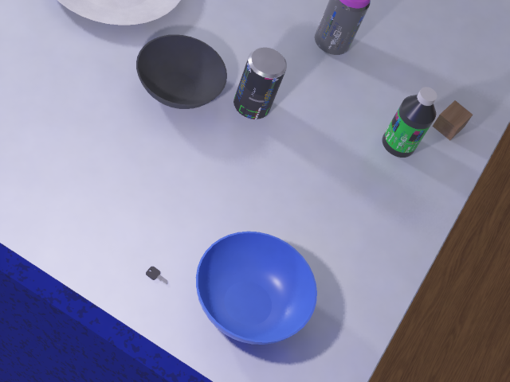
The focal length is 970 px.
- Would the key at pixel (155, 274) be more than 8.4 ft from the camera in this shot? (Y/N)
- N
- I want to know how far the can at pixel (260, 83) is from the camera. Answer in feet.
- Roughly 5.3 ft.
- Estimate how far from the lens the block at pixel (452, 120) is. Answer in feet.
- About 5.7 ft.
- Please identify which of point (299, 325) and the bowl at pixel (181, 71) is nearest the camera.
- The closer one is point (299, 325).
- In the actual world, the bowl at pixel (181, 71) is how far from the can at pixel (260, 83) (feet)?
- About 0.6 ft.
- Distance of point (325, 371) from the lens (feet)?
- The camera is 4.8 ft from point (325, 371).
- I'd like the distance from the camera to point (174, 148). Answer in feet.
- Point (174, 148) sits about 5.3 ft away.
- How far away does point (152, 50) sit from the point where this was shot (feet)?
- 5.5 ft, roughly.
